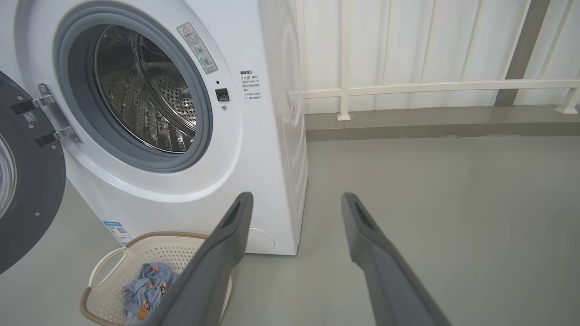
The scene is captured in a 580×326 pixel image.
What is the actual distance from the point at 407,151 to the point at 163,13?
3.277 feet

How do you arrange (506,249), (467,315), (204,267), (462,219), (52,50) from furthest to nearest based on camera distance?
(462,219)
(506,249)
(467,315)
(52,50)
(204,267)

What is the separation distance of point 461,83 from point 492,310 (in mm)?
977

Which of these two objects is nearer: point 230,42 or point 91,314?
point 230,42

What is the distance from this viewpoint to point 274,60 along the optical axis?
1.218ft

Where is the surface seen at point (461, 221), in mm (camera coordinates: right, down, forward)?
(504, 171, 635)

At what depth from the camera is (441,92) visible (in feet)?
3.882

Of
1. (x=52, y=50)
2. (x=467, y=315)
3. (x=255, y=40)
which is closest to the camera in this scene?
(x=255, y=40)

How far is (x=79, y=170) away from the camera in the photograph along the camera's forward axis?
0.530 metres

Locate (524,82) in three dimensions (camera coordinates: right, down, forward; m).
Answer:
(1.103, -0.372, 0.980)

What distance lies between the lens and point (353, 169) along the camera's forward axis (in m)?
0.931

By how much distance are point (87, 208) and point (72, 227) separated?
10.8 centimetres

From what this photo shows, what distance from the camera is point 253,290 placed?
0.539 metres

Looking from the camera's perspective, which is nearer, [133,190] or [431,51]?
[133,190]

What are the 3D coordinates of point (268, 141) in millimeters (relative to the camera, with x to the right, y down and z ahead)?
(-35, -38, 406)

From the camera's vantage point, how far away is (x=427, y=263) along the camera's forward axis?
0.543 metres

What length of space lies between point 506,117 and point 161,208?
1460 millimetres

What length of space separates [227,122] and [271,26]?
177 mm

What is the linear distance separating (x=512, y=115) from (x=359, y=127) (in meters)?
0.730

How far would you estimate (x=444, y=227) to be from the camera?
0.627 m

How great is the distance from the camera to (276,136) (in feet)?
1.316

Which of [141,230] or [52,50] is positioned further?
[141,230]

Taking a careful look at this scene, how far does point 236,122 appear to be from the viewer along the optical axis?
0.415 meters
